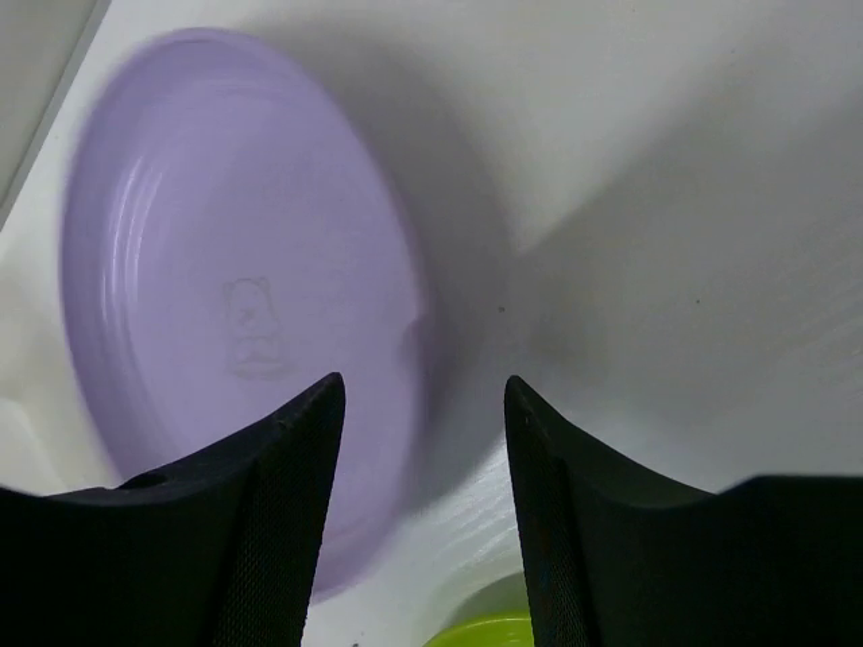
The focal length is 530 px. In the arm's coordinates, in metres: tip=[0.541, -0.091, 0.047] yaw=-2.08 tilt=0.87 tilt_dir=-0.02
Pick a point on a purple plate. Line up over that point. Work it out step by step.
Purple plate: at (237, 263)
Where the gripper would land: (462, 370)
Error right in the picture ≈ -0.099 m
Error up in the picture ≈ 0.032 m
Picture right, in the arm's axes = (cos(yaw), sin(yaw)) = (cos(-2.08), sin(-2.08)) = (-0.487, -0.873)
Picture up, in the arm's axes = (-sin(yaw), cos(yaw)) = (0.873, -0.487)
Move = error right * picture right + error up * picture up = -0.099 * (-0.487, -0.873) + 0.032 * (0.873, -0.487) = (0.076, 0.071) m
Target = tip + move = (0.541, -0.091) + (0.076, 0.071) = (0.617, -0.020) m
Length of the move = sqrt(0.076^2 + 0.071^2) = 0.104 m
Lined up before moving (within 0.02 m)? 0.104 >= 0.02, so no
